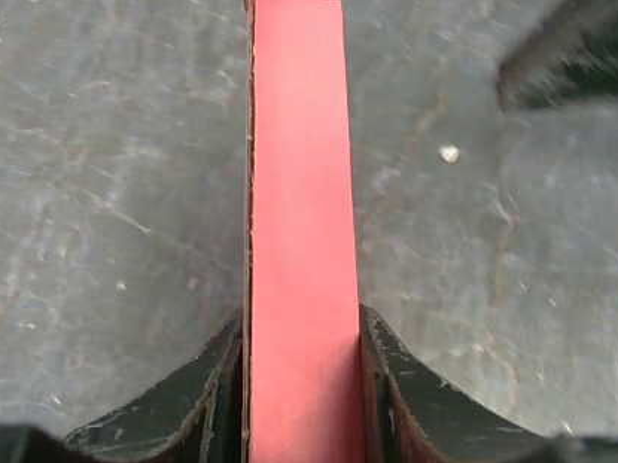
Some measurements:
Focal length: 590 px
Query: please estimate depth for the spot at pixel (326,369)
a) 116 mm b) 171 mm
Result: a
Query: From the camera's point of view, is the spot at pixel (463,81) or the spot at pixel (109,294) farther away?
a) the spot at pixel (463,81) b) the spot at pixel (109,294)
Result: a
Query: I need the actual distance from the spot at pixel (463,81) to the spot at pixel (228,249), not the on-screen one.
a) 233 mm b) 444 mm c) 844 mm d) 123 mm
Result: d
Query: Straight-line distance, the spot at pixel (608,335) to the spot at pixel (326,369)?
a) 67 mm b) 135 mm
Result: b
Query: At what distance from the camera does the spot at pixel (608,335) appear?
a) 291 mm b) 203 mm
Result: b
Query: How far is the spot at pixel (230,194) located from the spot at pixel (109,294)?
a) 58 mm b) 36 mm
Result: a
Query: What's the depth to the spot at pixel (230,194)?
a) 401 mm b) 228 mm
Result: b
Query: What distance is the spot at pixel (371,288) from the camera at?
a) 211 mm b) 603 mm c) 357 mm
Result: a
